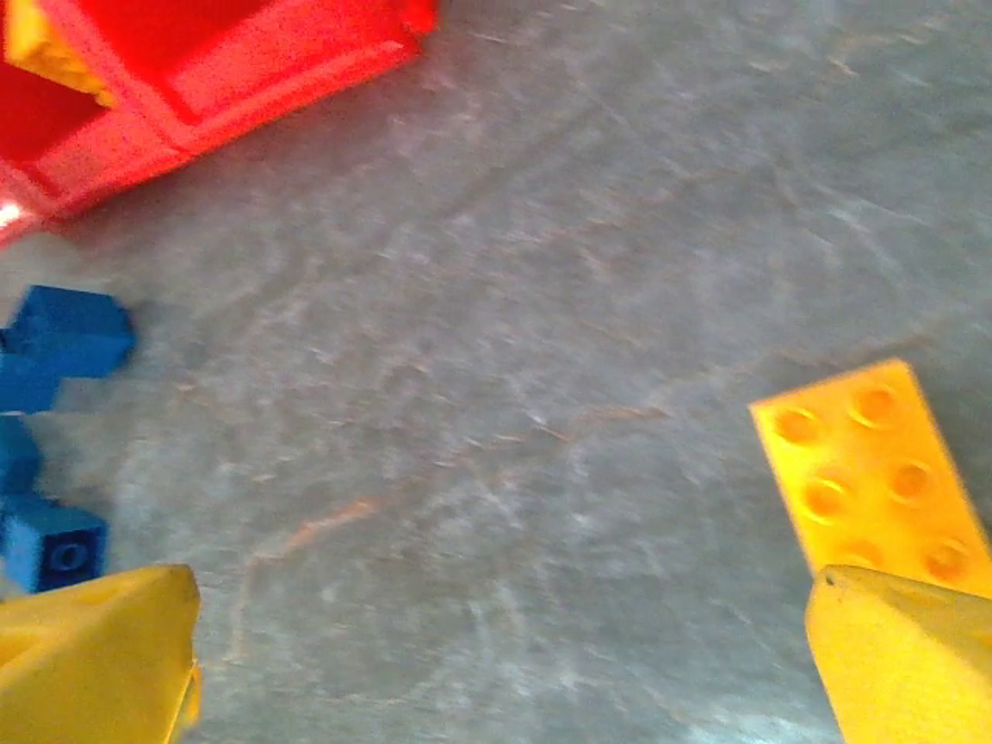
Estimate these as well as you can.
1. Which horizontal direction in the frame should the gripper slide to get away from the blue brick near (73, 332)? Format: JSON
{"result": "right"}
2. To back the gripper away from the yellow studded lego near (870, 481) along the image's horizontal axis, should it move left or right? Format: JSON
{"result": "left"}
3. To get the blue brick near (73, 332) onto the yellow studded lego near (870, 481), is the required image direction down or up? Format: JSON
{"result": "down"}
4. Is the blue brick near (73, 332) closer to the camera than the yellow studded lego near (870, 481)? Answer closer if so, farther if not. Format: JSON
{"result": "farther"}
